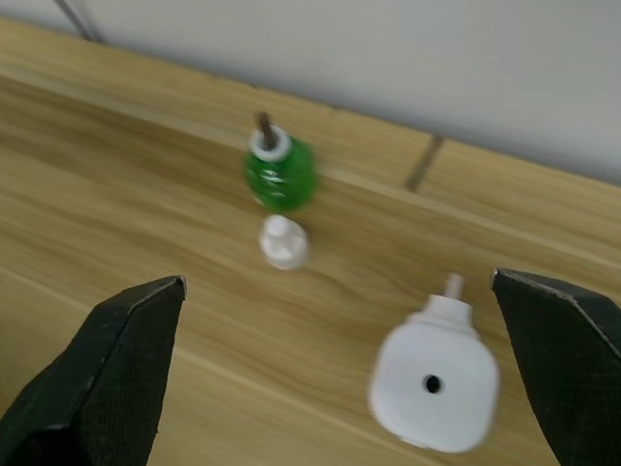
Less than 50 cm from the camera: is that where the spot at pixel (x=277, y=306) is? yes
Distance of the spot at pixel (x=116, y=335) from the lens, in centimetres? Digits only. 6.8
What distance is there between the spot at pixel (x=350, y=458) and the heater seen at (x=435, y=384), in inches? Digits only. 2.6
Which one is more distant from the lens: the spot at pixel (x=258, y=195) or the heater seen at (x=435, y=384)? spot at pixel (x=258, y=195)
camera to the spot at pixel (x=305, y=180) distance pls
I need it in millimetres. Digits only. 272
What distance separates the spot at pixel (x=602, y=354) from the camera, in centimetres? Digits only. 6.7
